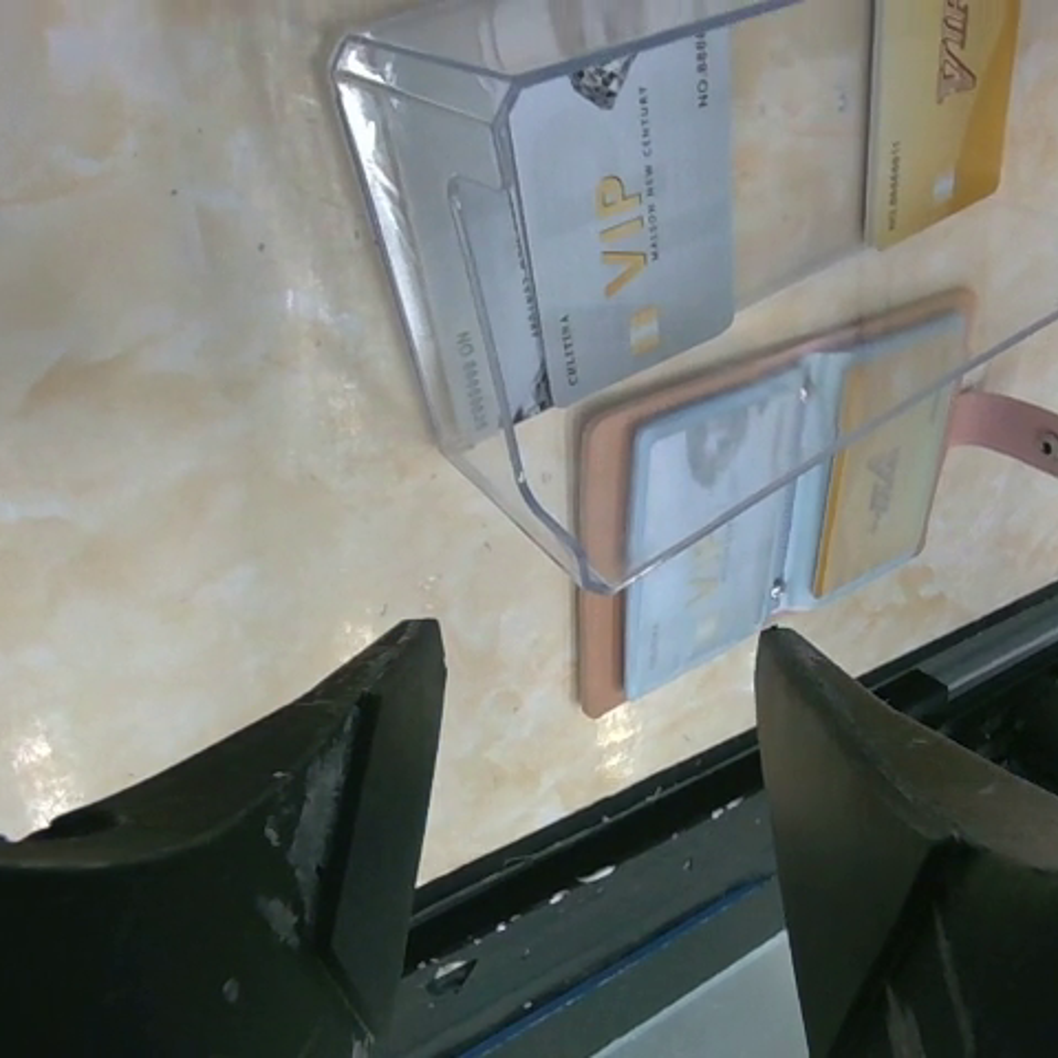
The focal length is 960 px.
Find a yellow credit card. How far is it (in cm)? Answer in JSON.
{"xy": [924, 181], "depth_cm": 27.1}
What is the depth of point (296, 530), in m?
0.21
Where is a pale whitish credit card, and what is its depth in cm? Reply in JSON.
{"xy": [620, 131], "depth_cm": 20.9}
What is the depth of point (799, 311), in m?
0.27
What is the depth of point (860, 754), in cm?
9.2
